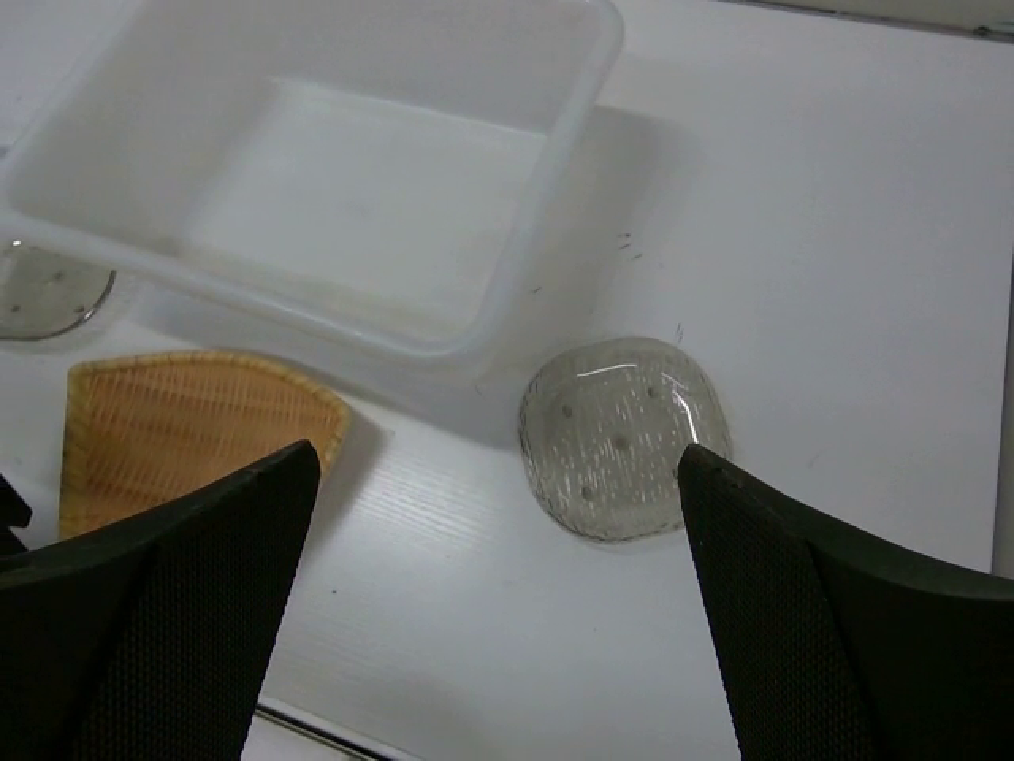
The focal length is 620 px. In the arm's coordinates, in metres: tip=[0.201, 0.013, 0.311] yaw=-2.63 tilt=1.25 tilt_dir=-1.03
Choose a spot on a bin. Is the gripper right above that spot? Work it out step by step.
Bin: at (396, 214)
Spot straight below the gripper: (551, 564)
Gap right in the picture: about -0.132 m
Gap up in the picture: about 0.292 m
Picture right, in the arm's axes = (cos(yaw), sin(yaw)) = (cos(-2.63), sin(-2.63)) = (-0.872, -0.490)
Picture up, in the arm's axes = (-sin(yaw), cos(yaw)) = (0.490, -0.872)
Move = gap right * picture right + gap up * picture up = -0.132 * (-0.872, -0.490) + 0.292 * (0.490, -0.872) = (0.258, -0.190) m
Goal = tip + move = (0.201, 0.013) + (0.258, -0.190) = (0.459, -0.177) m
Length of the move = sqrt(0.258^2 + (-0.190)^2) = 0.320 m
Lined up (within 0.02 m)? 0.320 >= 0.02, so no
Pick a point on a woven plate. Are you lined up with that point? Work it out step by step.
Woven plate: at (190, 436)
Spot straight below the gripper: (551, 564)
Gap right in the picture: about -0.276 m
Gap up in the picture: about 0.092 m
Picture right, in the arm's axes = (cos(yaw), sin(yaw)) = (cos(-2.63), sin(-2.63)) = (-0.872, -0.490)
Picture up, in the arm's axes = (-sin(yaw), cos(yaw)) = (0.490, -0.872)
Move = gap right * picture right + gap up * picture up = -0.276 * (-0.872, -0.490) + 0.092 * (0.490, -0.872) = (0.286, 0.055) m
Goal = tip + move = (0.201, 0.013) + (0.286, 0.055) = (0.487, 0.068) m
Length of the move = sqrt(0.286^2 + 0.055^2) = 0.291 m
Lined up (within 0.02 m)? 0.291 >= 0.02, so no
